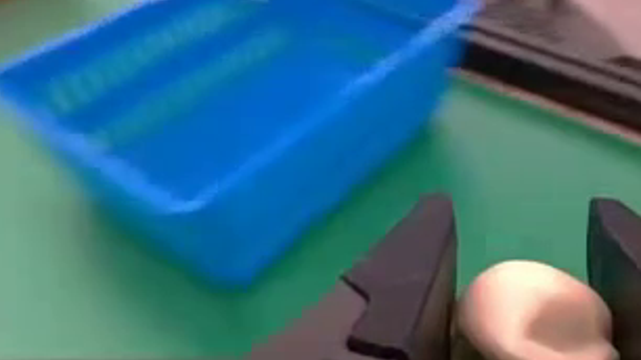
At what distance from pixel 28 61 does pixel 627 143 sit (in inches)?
9.35

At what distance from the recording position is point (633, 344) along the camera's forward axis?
75 mm

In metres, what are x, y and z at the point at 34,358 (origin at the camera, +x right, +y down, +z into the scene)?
(-0.084, 0.053, 0.233)

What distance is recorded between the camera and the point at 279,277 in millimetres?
251

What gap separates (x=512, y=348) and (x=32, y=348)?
19.4 centimetres

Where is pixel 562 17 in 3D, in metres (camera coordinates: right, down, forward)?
(0.311, -0.209, 0.823)

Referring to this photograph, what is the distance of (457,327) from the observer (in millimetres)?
86

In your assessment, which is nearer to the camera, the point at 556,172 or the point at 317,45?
the point at 556,172

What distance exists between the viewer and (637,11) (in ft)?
5.472

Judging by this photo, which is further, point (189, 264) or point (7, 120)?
point (7, 120)

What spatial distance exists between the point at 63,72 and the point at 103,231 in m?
0.061

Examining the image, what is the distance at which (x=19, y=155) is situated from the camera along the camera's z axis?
0.318 m

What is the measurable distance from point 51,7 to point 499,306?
0.394 m

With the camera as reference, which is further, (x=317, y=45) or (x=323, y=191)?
(x=317, y=45)

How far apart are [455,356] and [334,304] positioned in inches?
0.90

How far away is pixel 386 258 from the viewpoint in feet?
0.271

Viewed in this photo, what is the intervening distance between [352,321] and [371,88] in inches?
6.95

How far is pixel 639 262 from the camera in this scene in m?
0.074

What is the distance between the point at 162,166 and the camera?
29.5cm

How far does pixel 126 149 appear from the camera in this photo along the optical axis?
30.1cm

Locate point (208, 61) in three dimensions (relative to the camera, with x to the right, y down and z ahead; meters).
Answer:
(-0.049, -0.054, 0.319)
